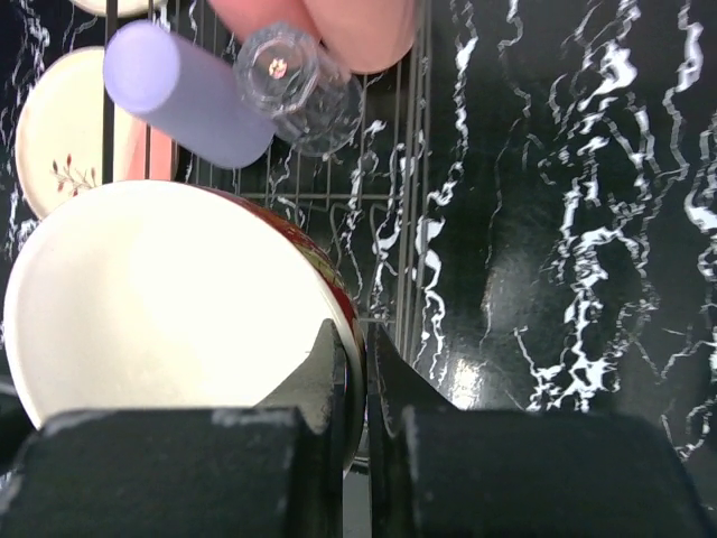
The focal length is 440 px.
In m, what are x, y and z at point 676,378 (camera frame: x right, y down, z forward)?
(0.258, 0.086, 0.357)

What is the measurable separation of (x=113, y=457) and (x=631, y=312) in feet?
1.35

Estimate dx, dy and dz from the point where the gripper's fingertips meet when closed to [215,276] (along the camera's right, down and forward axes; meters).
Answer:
(-0.053, -0.018, 0.013)

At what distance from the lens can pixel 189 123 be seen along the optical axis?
319mm

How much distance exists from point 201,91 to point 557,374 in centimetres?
36.3

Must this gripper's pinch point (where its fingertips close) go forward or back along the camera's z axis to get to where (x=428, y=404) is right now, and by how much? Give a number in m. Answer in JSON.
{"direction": "back", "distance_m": 0.069}

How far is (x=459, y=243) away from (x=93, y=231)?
0.31 m

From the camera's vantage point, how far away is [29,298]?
131 mm

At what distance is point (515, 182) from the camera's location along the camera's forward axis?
0.38 meters

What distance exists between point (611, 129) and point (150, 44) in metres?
0.36

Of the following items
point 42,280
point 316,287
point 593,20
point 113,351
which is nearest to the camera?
point 316,287

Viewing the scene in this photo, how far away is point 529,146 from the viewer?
0.38 meters

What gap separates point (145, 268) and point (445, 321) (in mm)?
292

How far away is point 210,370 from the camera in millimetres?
172

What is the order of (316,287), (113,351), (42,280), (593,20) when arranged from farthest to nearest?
(593,20) > (113,351) > (42,280) > (316,287)

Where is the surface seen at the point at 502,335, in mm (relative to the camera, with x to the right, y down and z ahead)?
(124, 55, 389)

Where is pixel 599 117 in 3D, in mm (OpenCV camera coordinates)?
(198, -131, 364)

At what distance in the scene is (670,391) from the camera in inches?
14.12

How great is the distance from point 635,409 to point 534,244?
0.530 feet

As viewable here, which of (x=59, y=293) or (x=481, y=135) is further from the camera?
(x=481, y=135)

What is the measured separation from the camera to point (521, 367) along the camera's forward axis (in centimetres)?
38.6

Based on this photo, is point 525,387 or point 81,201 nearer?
point 81,201

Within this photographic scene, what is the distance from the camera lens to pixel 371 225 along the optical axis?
1.352 ft

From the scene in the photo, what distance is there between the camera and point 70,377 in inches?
5.82

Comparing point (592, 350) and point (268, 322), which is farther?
point (592, 350)

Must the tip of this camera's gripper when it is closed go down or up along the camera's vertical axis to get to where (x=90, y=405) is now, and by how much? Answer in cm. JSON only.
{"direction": "down", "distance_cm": 2.6}

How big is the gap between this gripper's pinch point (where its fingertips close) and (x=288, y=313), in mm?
30
